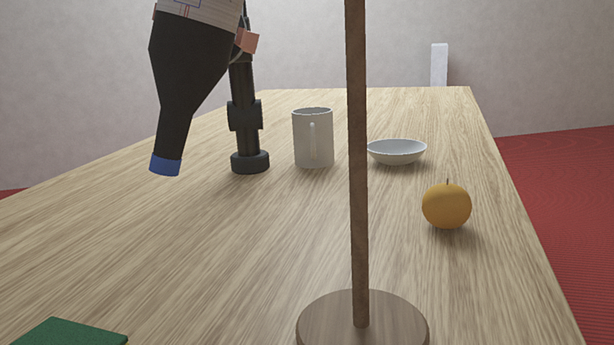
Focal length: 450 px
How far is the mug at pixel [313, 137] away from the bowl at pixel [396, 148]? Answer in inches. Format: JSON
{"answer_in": 8.5}

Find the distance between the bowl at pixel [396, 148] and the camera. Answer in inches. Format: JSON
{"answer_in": 38.9}

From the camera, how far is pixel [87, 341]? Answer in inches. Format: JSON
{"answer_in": 15.1}

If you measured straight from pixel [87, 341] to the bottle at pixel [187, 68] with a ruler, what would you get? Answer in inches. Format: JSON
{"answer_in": 10.0}

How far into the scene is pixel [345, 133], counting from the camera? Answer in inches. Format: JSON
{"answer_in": 47.9}

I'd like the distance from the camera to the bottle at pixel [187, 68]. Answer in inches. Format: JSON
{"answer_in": 15.9}

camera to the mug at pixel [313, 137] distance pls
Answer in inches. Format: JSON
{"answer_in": 34.6}

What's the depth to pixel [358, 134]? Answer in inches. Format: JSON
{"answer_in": 14.2}

